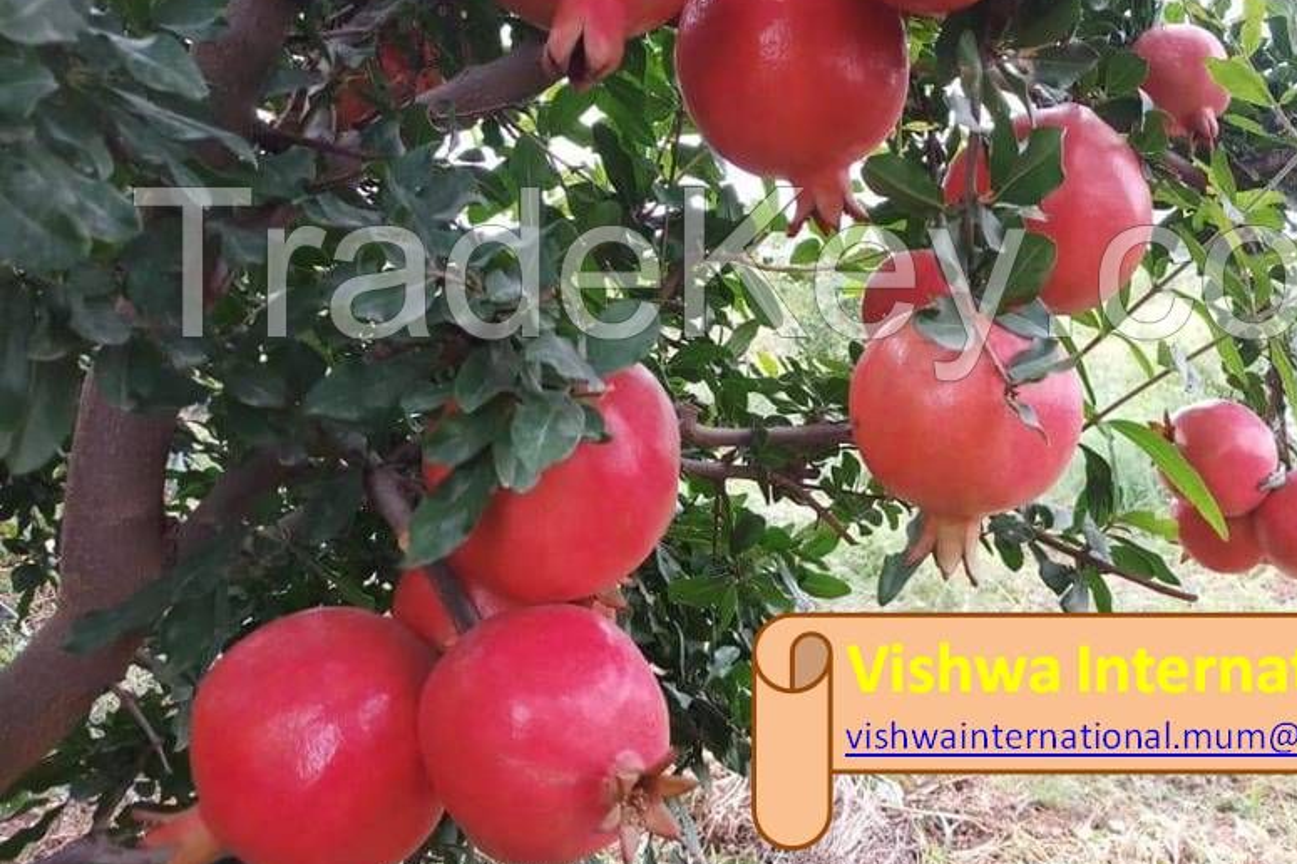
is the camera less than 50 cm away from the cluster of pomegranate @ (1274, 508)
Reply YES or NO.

NO

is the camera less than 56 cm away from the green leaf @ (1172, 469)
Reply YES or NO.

NO

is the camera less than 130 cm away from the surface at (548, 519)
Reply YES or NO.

YES

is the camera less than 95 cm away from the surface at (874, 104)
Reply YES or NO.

YES

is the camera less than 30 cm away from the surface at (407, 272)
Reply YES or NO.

NO

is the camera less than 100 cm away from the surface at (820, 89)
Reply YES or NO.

YES

